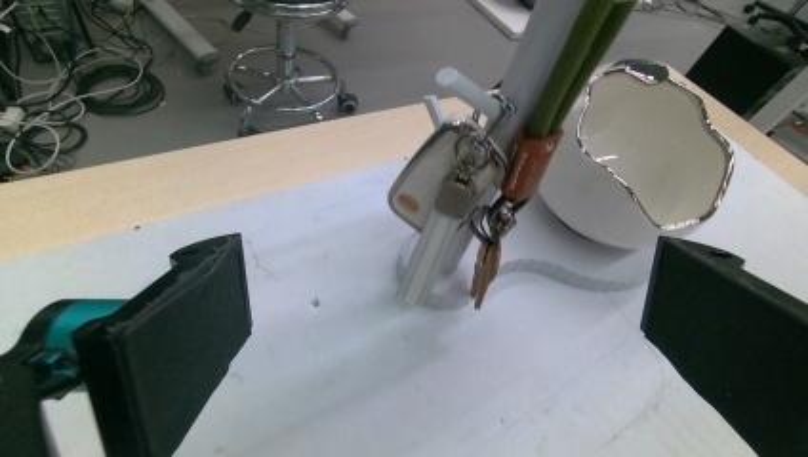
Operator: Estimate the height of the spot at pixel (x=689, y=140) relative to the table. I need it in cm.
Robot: Relative to the table, the height of the spot at pixel (x=689, y=140) is 7.9 cm.
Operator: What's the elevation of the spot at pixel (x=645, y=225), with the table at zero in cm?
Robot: The spot at pixel (x=645, y=225) is 6.9 cm above the table.
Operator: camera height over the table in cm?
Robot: The lens's height over the table is 23.5 cm.
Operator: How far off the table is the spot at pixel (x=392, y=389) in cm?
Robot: Relative to the table, the height of the spot at pixel (x=392, y=389) is 0.0 cm.
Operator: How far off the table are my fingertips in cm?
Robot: To bring its tips level with the table, the hand must descend 14.4 cm.
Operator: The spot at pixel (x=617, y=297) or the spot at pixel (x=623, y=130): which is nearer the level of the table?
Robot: The one that's lower is the spot at pixel (x=617, y=297).
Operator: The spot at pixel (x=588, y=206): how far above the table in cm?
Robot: The spot at pixel (x=588, y=206) is 6.0 cm above the table.
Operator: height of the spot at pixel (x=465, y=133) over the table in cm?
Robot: Relative to the table, the height of the spot at pixel (x=465, y=133) is 12.7 cm.
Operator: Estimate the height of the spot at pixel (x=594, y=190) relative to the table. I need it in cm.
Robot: The spot at pixel (x=594, y=190) is 7.4 cm above the table.
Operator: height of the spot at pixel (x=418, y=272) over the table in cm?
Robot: The spot at pixel (x=418, y=272) is 3.5 cm above the table.
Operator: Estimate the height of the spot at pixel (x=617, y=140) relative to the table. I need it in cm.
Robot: Measured up from the table, the spot at pixel (x=617, y=140) is at 4.9 cm.
